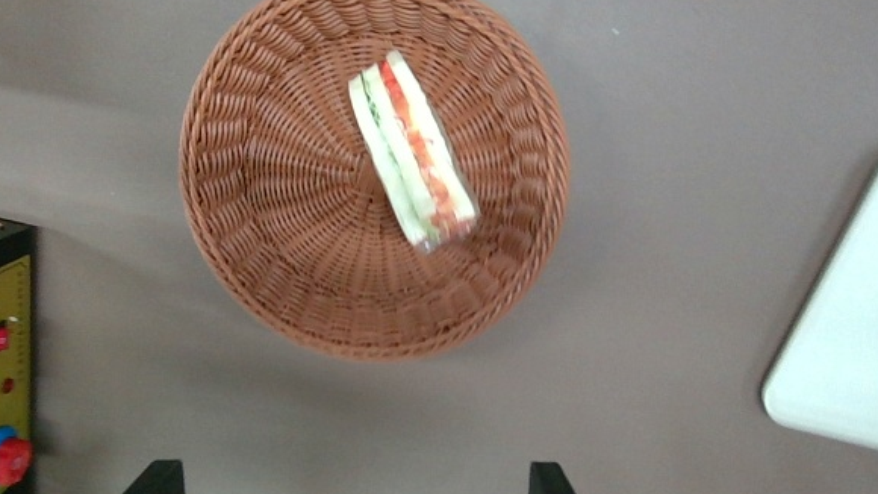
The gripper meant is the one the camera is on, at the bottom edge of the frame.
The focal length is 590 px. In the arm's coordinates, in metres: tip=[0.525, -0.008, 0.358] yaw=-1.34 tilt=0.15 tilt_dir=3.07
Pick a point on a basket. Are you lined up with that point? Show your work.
Basket: pixel (267, 184)
Going straight down, the gripper lands at: (407, 214)
Offset right in the picture: about -0.117 m
Offset up in the picture: about 0.028 m
Picture right, in the arm's axes = (cos(yaw), sin(yaw)) = (cos(-1.34), sin(-1.34)) = (0.229, -0.973)
Picture up, in the arm's axes = (-sin(yaw), cos(yaw)) = (0.973, 0.229)
Move = offset right * picture right + offset up * picture up = -0.117 * (0.229, -0.973) + 0.028 * (0.973, 0.229) = (0.000, 0.120) m
Target = tip + move = (0.525, -0.008) + (0.000, 0.120) = (0.525, 0.112) m
Length of the move = sqrt(0.000^2 + 0.120^2) = 0.120 m
Lined up (within 0.02 m)? 0.120 >= 0.02, so no
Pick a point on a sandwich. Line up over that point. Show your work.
Sandwich: pixel (412, 147)
Going straight down, the gripper lands at: (407, 214)
Offset right in the picture: about 0.007 m
Offset up in the picture: about 0.064 m
Picture right, in the arm's axes = (cos(yaw), sin(yaw)) = (cos(-1.34), sin(-1.34)) = (0.229, -0.973)
Picture up, in the arm's axes = (-sin(yaw), cos(yaw)) = (0.973, 0.229)
Move = offset right * picture right + offset up * picture up = 0.007 * (0.229, -0.973) + 0.064 * (0.973, 0.229) = (0.064, 0.008) m
Target = tip + move = (0.525, -0.008) + (0.064, 0.008) = (0.589, 0.000) m
Length of the move = sqrt(0.064^2 + 0.008^2) = 0.064 m
Lined up already (within 0.02 m)? 0.064 >= 0.02, so no
